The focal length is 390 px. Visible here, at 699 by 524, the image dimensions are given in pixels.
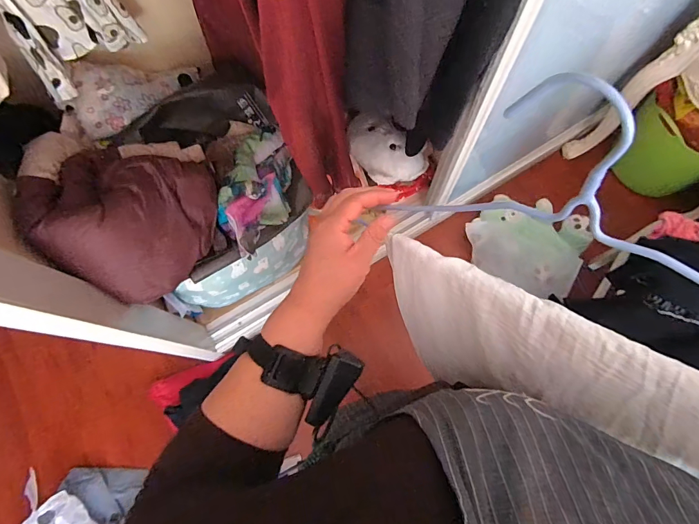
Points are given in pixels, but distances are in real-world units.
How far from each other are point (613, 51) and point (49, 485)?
2.260 metres

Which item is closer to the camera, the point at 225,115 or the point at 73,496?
the point at 225,115

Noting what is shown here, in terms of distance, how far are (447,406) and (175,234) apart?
656 mm

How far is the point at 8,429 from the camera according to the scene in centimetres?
133.0

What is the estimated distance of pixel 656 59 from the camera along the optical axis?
1.137m

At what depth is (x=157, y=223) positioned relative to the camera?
0.738 metres

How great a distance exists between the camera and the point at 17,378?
4.526ft

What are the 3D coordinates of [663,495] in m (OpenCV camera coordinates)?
(0.200, 0.148, 0.248)

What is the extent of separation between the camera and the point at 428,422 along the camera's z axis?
0.272 metres

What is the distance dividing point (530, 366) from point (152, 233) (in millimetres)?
667

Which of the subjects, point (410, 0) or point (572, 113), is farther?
point (572, 113)

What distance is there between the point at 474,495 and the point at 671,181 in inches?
60.87

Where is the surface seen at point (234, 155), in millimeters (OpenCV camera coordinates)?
(-262, -246, 891)

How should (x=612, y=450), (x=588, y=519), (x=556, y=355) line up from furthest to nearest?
(x=556, y=355), (x=612, y=450), (x=588, y=519)

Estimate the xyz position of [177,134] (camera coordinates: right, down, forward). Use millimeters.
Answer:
(-421, -316, 961)

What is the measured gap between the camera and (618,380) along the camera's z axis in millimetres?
316

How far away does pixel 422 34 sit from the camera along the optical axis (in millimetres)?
561

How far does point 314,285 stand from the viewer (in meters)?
0.365

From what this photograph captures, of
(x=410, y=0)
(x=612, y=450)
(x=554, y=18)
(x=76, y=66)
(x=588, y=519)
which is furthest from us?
(x=554, y=18)

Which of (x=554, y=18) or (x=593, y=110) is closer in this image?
(x=554, y=18)

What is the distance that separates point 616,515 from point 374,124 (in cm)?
120.3

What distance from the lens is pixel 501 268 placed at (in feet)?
4.348

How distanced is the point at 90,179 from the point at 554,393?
801 millimetres
